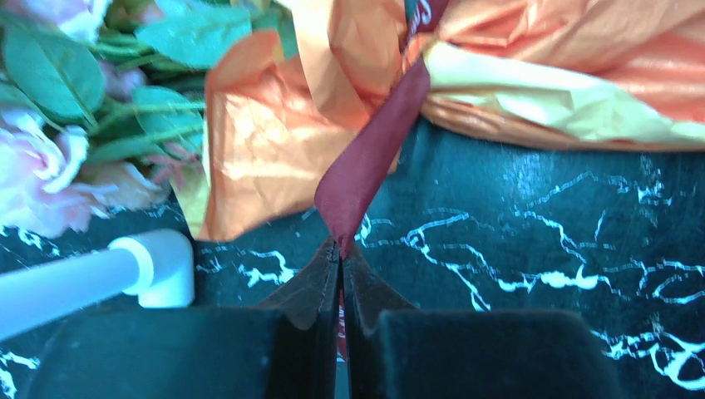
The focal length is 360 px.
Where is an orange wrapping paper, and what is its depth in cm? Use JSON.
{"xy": [289, 107], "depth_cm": 18.7}
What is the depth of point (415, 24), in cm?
18.5
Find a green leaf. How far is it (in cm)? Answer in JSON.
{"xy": [52, 66], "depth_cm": 16.4}
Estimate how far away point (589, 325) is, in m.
0.202
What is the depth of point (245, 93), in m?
0.186
